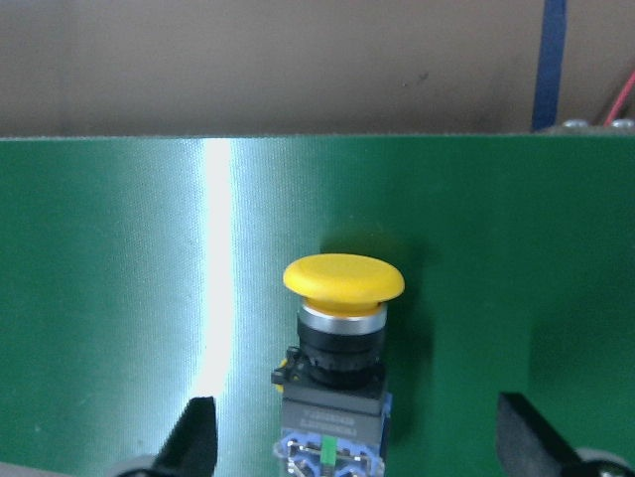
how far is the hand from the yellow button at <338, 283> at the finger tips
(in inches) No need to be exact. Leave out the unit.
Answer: 2
